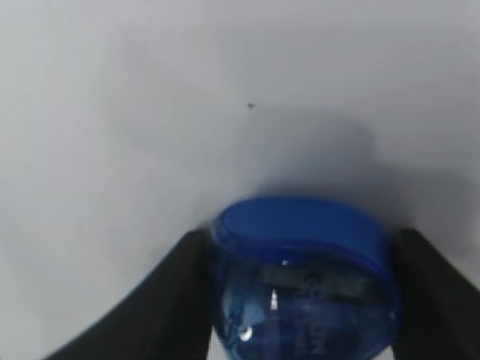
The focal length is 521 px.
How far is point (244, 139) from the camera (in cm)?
11.0
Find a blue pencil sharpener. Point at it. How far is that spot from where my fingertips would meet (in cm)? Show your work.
Where the fingertips would meet: pixel (298, 246), depth ≈ 12.1 cm
Blue pencil sharpener: pixel (305, 287), depth ≈ 10.1 cm
Ahead = object depth - fingertip depth = 10.1 - 12.1 = -2.0 cm
Right of the fingertips ≈ 0.1 cm
Down from the fingertips ≈ 0.4 cm
Straight-line distance = √(ahead² + right² + down²) = √((-2.0)² + 0.1² + 0.4²) = 2.0 cm
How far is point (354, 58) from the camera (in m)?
0.101
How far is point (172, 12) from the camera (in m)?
0.099
